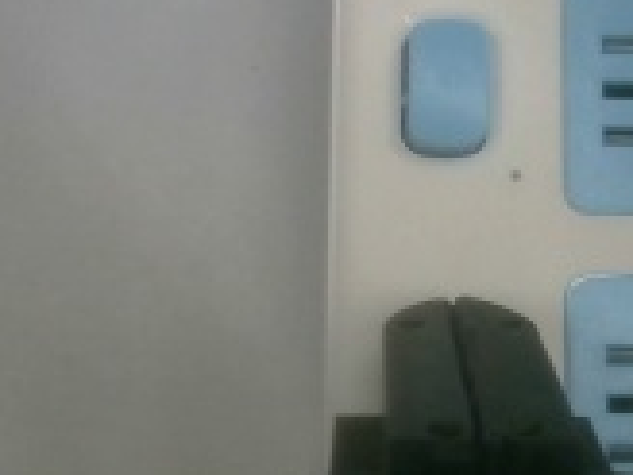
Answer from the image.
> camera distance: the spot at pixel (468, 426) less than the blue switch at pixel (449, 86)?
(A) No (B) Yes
B
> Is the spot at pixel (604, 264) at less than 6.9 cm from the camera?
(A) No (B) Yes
A
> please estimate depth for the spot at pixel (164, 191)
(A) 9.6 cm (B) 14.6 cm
B
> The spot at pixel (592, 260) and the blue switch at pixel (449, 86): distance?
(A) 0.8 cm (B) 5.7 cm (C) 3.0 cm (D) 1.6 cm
C
